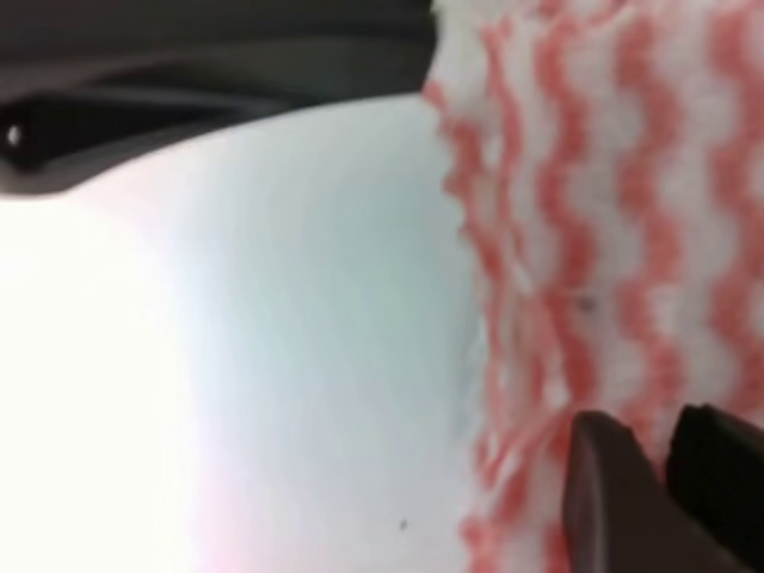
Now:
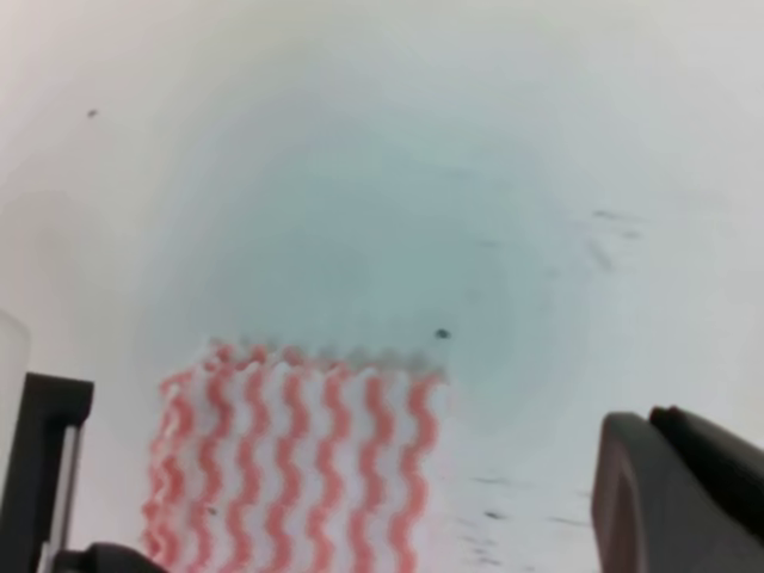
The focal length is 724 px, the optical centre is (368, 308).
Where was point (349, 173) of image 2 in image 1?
out of view
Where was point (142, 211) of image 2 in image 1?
out of view
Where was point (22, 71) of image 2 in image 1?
out of view
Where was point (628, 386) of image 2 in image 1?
out of view
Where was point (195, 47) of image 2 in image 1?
out of view
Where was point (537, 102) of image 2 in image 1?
out of view
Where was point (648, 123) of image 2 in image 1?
out of view
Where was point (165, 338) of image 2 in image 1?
out of view
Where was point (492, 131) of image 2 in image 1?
out of view
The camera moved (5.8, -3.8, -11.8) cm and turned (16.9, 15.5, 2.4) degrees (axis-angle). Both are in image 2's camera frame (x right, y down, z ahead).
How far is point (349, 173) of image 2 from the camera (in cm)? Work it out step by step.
In image 1: out of view, so can't triangulate
Depth ≈ 26.9 cm
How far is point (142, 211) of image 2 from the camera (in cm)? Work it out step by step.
In image 1: out of view, so can't triangulate
Depth ≈ 27.9 cm
